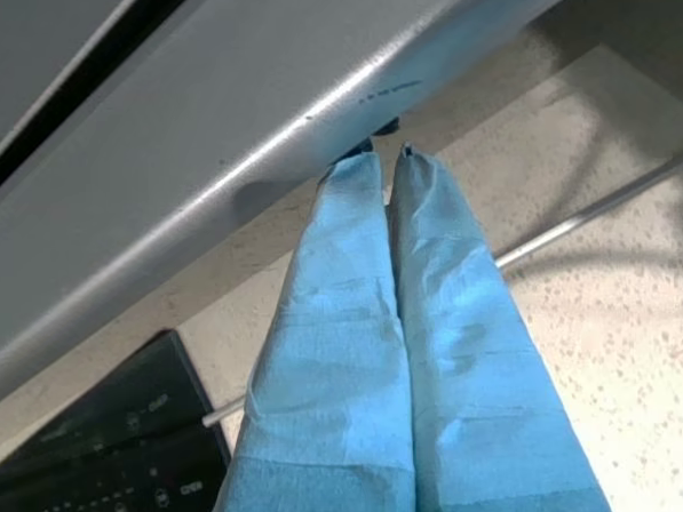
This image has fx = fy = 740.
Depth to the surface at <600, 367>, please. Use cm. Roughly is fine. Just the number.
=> 35
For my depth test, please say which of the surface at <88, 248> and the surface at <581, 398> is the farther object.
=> surface at <581, 398>
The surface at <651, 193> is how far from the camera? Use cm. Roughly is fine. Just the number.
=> 34
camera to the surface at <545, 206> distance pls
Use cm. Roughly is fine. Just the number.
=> 36
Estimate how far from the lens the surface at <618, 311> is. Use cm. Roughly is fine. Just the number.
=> 35
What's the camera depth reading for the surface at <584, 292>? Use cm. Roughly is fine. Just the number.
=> 36
